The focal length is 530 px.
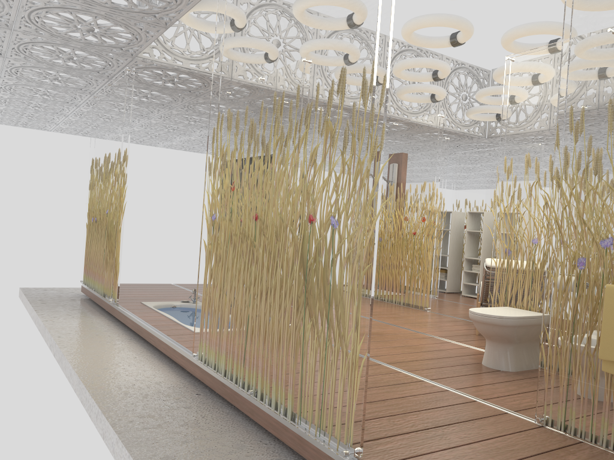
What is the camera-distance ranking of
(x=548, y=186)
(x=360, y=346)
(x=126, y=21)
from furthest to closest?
(x=126, y=21)
(x=548, y=186)
(x=360, y=346)

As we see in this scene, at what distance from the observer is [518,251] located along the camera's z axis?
445 cm

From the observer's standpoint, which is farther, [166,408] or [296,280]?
[166,408]

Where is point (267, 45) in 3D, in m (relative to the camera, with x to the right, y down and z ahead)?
(-0.23, -1.06, 3.06)

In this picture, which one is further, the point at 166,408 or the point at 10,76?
the point at 10,76

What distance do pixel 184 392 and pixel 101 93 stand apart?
4.85 metres

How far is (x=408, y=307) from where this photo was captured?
724cm

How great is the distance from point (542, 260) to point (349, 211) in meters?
2.61

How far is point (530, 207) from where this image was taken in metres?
4.38

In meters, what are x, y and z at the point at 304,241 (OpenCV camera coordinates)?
(-0.01, 0.05, 2.60)

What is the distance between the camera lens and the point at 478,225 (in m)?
9.35

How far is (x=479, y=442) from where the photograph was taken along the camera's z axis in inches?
101

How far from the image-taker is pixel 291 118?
2.77 metres

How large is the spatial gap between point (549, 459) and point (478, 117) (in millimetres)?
7307

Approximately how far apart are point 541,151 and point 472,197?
17.6ft

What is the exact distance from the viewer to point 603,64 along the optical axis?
268cm

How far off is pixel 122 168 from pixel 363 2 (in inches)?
173

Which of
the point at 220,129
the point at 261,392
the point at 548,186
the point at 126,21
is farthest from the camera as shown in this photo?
the point at 126,21

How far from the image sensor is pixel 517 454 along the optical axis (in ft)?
8.03

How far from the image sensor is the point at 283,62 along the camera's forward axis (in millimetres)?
2886

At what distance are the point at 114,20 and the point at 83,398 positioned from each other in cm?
344

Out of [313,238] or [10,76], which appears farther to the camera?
[10,76]

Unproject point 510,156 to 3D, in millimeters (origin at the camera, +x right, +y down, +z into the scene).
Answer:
(1748, -631, 4566)
